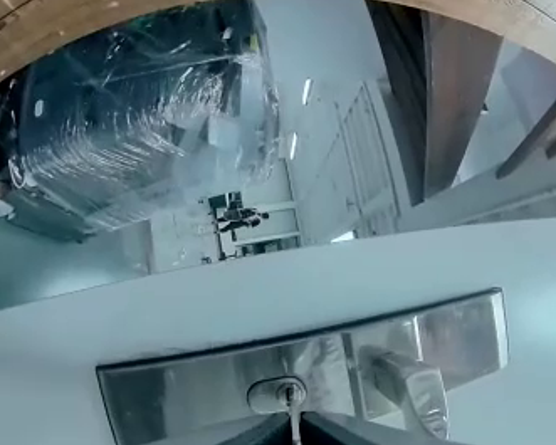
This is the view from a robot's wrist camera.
The distance from the camera to the keyhole near (289, 393) comes out to 0.137 metres.
The distance from the camera to the handle near (412, 393) comes out to 0.098 metres.
The distance from the camera to the surface at (61, 304) comes out to 0.159 metres.
The distance from the camera to the surface at (168, 170) comes out to 0.827 metres.
The distance from the camera to the surface at (486, 383) comes out to 0.150 metres.
The distance from the camera to the surface at (471, 318) comes out to 0.162 metres.
